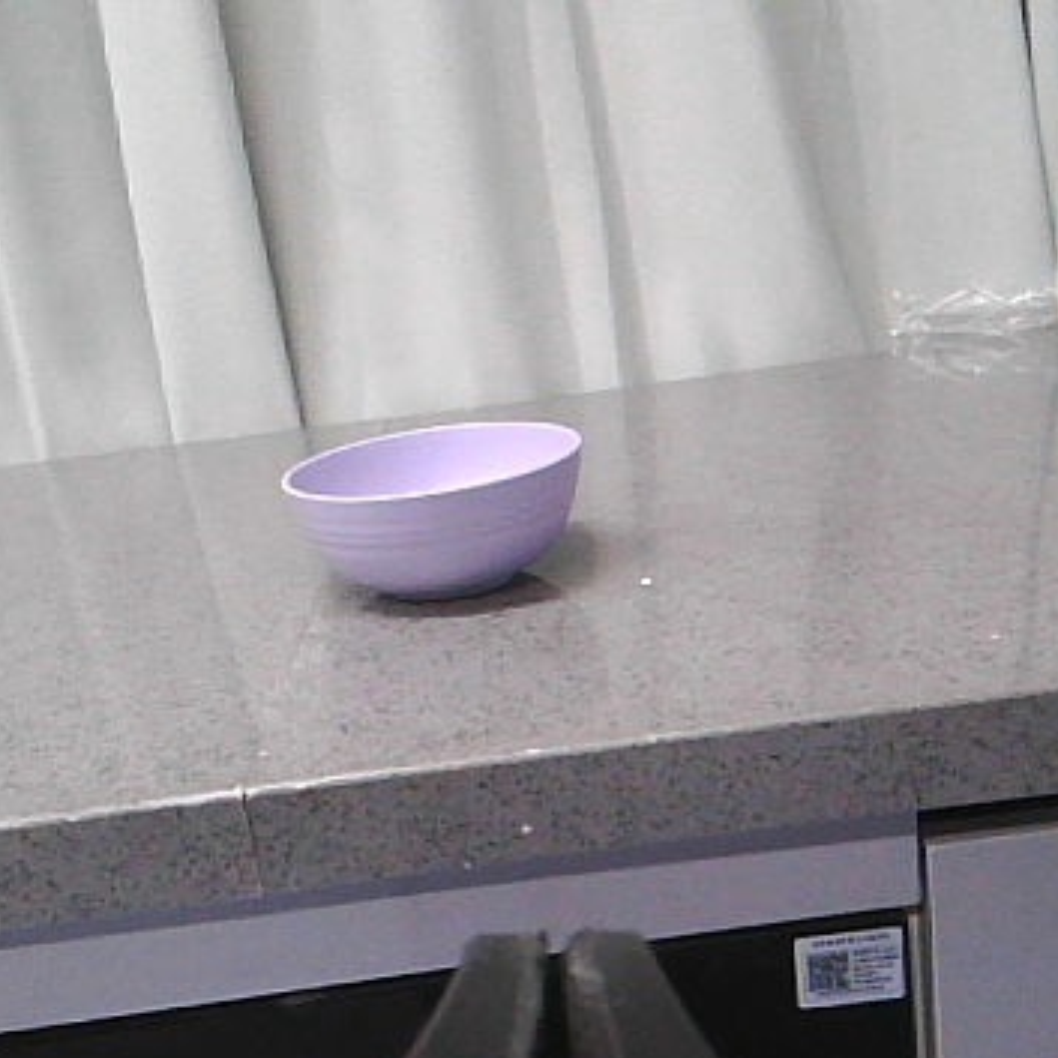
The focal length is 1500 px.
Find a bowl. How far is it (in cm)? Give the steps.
Location: (436, 511)
Edges: (303, 529), (570, 496)
Apparent span = √((570 − 303)² + (529 − 496)²) = 269 px
True span ≈ 11.4 cm
Distance = focal length × true span ÷ apparent span = 1500 × 11.4 ÷ 269 = 63.6 cm
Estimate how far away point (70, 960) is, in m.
0.527
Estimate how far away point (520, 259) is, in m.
1.073
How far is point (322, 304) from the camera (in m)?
1.084
